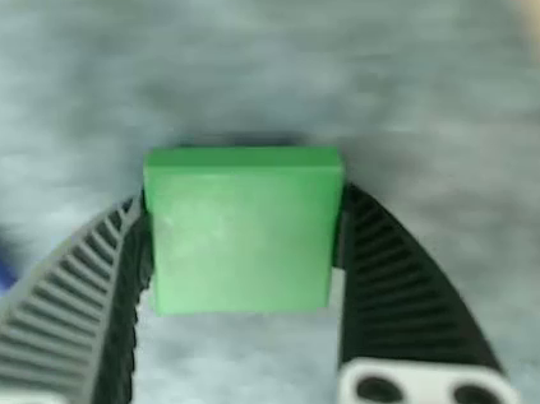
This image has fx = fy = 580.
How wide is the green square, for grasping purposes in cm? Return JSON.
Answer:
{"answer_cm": 3.5}
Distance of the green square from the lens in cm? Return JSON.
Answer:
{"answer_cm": 10.9}
